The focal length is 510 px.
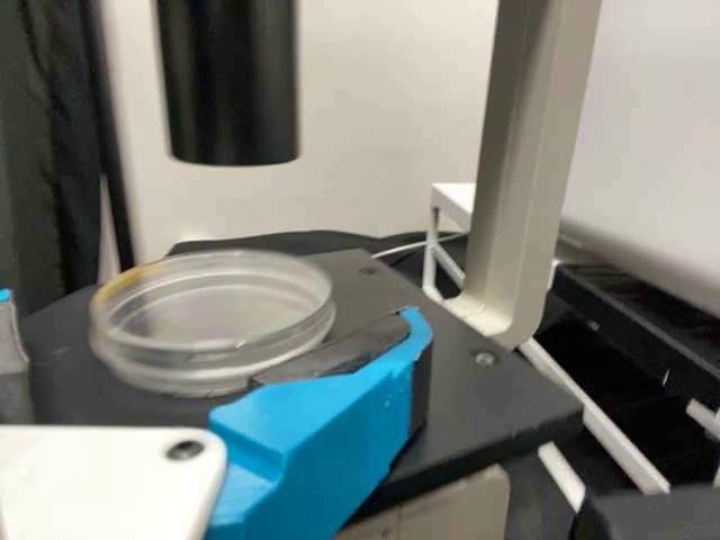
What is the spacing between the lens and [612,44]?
333 mm

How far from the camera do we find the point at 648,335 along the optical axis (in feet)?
0.973

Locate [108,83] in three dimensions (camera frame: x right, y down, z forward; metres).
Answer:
(-0.347, -0.256, 0.715)

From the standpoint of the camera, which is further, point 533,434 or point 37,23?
point 37,23

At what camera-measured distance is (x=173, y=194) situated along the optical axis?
0.803 meters

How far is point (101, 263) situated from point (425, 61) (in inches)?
23.72

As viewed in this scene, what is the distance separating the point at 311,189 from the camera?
0.846 m

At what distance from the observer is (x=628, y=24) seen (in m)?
0.319

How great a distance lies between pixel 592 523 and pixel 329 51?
0.730 metres

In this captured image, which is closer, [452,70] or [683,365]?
[683,365]

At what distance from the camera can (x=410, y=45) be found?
0.782 meters

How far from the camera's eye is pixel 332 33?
2.475 ft

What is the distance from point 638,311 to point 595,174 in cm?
10.5

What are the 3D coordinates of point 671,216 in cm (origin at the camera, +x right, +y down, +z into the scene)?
(18.6, -2.9, 30.0)

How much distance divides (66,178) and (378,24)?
0.512 m

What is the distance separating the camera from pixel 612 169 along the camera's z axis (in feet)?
1.135

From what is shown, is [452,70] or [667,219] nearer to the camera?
[667,219]

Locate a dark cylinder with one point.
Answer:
(231, 91)
